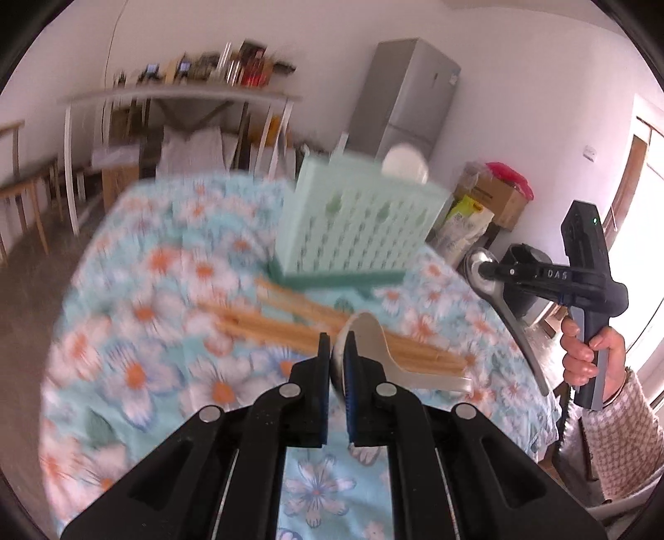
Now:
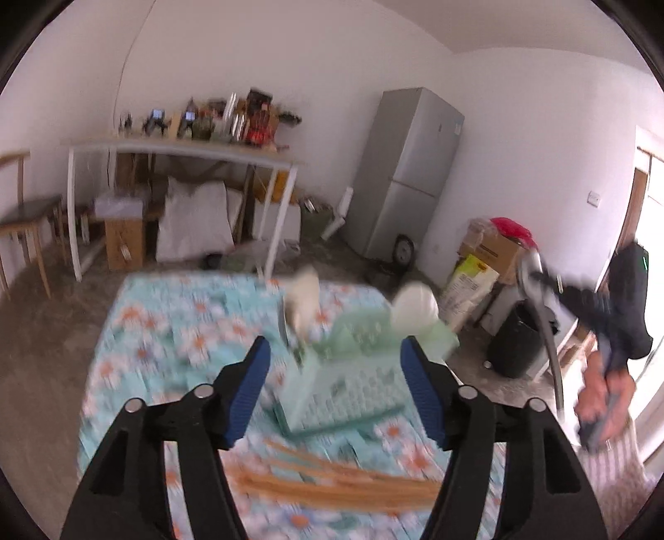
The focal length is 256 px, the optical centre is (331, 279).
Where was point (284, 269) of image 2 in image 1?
hidden
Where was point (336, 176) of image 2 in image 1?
[331, 121]
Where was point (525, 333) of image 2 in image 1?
hidden
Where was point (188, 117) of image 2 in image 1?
[182, 68]
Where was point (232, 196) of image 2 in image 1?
[227, 140]
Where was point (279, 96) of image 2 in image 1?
[273, 48]
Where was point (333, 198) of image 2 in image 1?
[328, 143]
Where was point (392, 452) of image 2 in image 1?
[392, 314]
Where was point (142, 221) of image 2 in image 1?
[138, 167]
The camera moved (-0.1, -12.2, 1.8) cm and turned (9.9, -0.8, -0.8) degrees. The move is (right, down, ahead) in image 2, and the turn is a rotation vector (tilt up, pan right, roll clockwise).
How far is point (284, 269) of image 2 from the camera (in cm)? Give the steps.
In image 1: hidden, so can't triangulate
Depth ≈ 160.0 cm
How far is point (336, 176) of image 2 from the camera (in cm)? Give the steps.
In image 1: (331, 121)
Lens distortion: too large to triangulate
Depth ≈ 218.7 cm
